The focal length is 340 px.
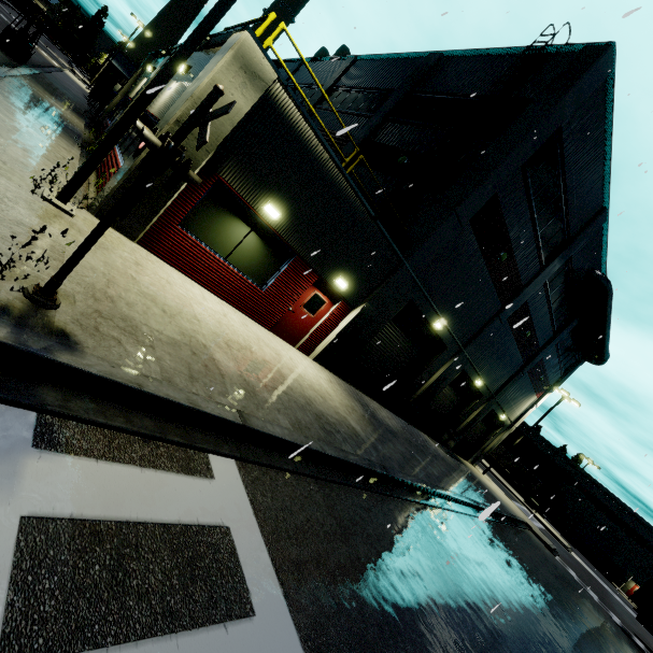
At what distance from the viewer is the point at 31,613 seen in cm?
195

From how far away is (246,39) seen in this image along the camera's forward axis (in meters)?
6.83

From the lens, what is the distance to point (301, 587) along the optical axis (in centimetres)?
371

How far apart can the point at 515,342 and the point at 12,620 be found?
23.5 metres

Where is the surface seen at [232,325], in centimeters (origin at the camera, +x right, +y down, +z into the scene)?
(-234, -3, 855)

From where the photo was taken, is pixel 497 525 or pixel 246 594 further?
pixel 497 525

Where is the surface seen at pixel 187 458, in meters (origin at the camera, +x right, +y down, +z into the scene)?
(-1.60, 1.52, 3.94)

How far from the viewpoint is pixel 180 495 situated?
3442 millimetres

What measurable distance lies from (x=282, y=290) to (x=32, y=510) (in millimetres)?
8764

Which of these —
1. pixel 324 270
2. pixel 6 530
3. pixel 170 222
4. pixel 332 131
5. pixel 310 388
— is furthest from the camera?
pixel 332 131

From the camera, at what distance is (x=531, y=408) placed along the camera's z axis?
2938cm

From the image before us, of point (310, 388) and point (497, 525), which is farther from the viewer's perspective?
point (497, 525)

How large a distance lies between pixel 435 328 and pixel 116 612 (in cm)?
1535

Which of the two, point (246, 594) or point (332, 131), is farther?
point (332, 131)

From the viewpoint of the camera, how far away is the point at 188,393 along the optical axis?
4475 mm

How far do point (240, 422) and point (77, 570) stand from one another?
267 cm

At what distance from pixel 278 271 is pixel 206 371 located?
5.53 m

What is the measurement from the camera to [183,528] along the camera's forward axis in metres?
3.16

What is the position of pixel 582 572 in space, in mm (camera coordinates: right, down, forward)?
(22966, 22110, 31354)

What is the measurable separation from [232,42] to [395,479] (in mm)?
10544

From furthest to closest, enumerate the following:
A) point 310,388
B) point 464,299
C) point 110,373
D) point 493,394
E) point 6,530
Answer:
1. point 493,394
2. point 464,299
3. point 310,388
4. point 110,373
5. point 6,530

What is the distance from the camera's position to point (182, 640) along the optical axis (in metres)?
2.43

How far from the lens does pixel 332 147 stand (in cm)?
1950
